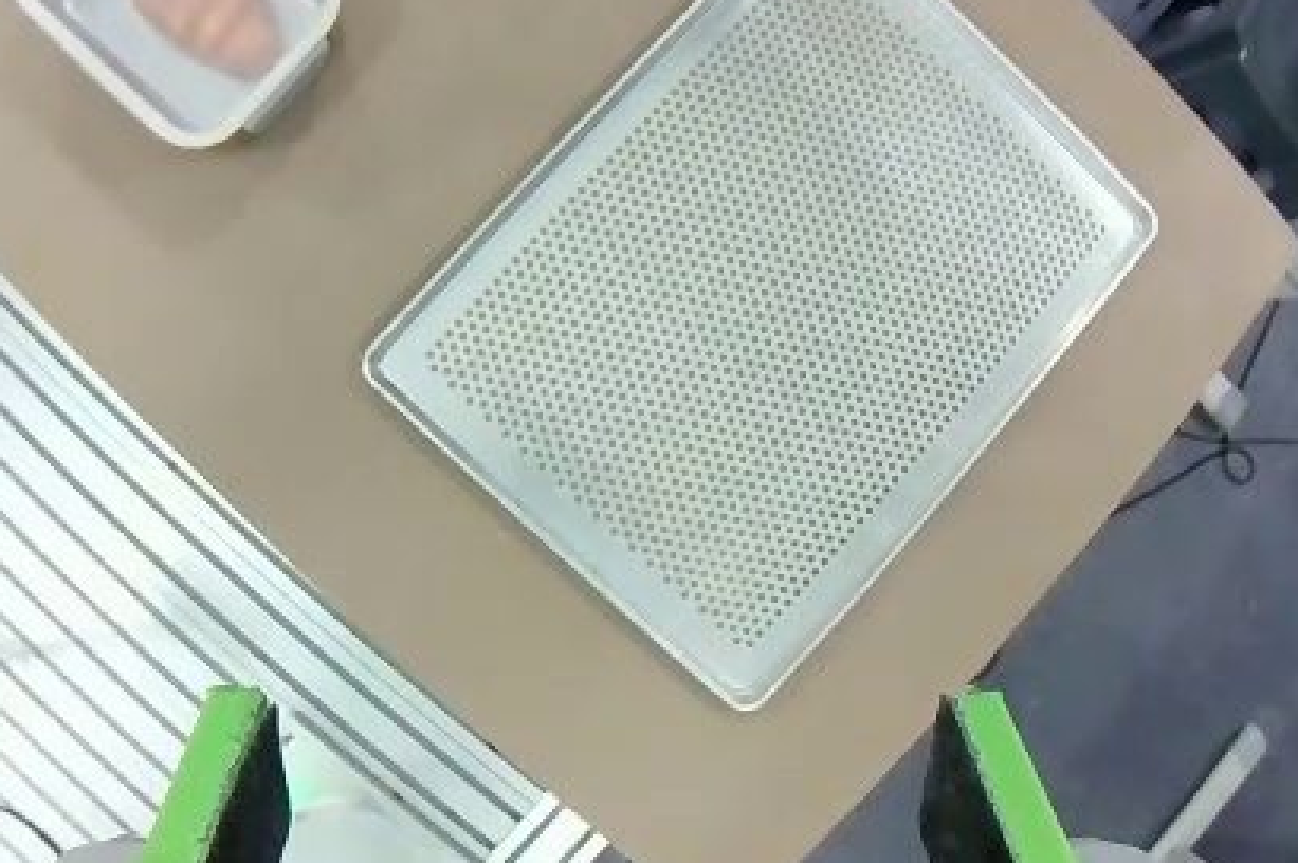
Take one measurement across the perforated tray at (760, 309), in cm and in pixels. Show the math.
True size ≈ 30.6 cm
Opposite edges: (581, 121), (962, 470)
Size in pixels = √((962 − 581)² + (470 − 121)²) = 517 px
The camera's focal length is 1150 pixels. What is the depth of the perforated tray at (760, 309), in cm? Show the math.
Depth = focal length × true size / size in pixels = 1150 × 30.6 / 517 = 68.1 cm
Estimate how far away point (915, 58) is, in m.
0.670
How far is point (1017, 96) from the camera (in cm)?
67.1
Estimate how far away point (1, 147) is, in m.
0.637
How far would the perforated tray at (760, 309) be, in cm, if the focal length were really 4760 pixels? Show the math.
Depth = focal length × true size / size in pixels = 4760 × 30.6 / 517 = 281.7 cm
